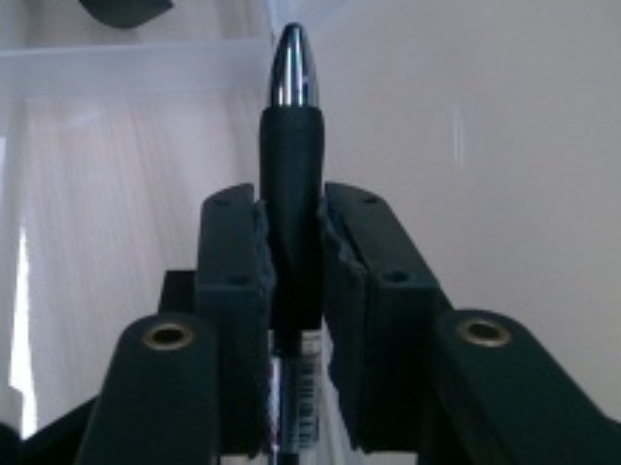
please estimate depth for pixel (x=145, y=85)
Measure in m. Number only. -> 0.158
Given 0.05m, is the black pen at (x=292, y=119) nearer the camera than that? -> Nope
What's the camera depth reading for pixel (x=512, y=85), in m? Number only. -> 0.176
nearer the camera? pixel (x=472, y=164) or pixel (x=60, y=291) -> pixel (x=60, y=291)
